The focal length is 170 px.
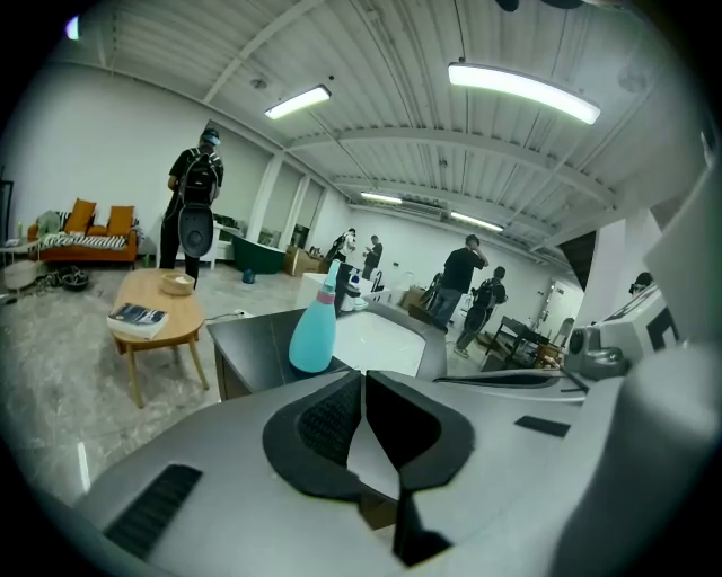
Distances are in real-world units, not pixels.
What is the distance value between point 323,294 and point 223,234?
12.372ft

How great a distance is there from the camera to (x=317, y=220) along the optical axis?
15.014ft

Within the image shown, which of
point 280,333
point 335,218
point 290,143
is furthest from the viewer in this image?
point 335,218

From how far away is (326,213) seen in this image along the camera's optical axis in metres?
4.711

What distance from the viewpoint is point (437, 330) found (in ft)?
2.562

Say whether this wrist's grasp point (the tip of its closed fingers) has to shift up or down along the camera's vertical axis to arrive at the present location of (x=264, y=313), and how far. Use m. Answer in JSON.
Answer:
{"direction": "down", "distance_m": 0.245}

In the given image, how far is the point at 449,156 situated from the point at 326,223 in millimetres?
3705

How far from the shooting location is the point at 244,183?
2.722m

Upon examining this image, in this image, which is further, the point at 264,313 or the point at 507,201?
the point at 507,201

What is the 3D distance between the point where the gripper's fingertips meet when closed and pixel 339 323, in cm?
43.8

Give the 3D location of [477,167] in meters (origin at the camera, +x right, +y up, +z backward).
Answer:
(1.770, 1.849, -1.975)

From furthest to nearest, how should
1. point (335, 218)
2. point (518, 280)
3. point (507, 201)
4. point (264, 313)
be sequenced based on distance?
1. point (335, 218)
2. point (518, 280)
3. point (507, 201)
4. point (264, 313)

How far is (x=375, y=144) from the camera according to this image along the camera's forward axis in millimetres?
2408

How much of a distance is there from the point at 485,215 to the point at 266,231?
16.406 ft

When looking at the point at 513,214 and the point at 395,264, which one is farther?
the point at 395,264

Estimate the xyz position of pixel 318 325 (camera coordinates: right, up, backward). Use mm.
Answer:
(-72, -62, -275)

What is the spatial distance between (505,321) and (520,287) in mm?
1919

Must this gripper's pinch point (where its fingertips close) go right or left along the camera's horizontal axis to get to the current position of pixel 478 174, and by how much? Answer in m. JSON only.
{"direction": "right", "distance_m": 1.868}

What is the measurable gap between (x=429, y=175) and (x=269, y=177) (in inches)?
129.35

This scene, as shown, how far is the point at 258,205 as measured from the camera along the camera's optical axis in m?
3.090

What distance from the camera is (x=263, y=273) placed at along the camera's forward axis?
3.025 metres

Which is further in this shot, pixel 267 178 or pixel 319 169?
pixel 319 169

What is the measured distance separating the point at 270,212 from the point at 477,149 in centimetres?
402.8

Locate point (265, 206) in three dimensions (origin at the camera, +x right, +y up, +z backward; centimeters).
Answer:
(-209.7, 178.4, -323.4)

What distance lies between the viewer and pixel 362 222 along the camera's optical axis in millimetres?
5150

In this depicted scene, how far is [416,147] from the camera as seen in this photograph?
212.5 cm

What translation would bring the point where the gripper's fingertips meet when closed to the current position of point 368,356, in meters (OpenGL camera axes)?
(0.008, -0.116, -0.293)
